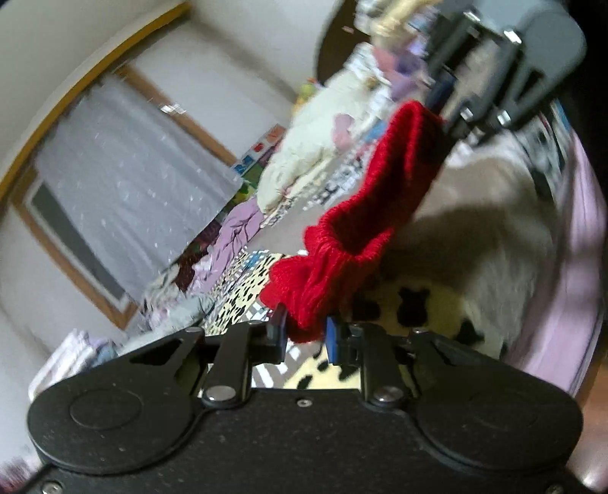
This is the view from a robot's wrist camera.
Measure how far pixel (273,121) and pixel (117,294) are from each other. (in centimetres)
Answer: 179.6 cm
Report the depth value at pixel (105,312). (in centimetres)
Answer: 166.2 cm
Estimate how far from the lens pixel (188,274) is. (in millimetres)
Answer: 1566 mm
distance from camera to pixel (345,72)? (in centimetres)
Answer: 124.1 cm
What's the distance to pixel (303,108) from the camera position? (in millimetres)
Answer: 1326 mm
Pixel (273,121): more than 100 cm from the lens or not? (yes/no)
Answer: yes
